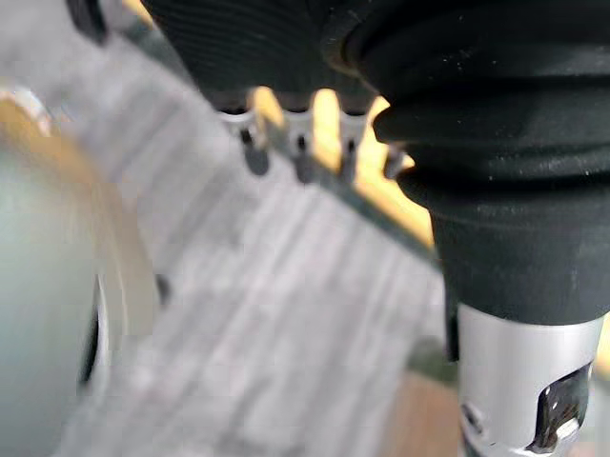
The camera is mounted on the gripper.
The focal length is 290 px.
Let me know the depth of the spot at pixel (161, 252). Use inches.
18.5 inches.

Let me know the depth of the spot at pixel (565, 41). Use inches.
1.7 inches.

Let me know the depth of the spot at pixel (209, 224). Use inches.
20.0 inches.

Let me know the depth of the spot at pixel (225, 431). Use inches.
18.5 inches.

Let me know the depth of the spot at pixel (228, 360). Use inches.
19.2 inches.

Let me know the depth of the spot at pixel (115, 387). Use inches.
16.6 inches.

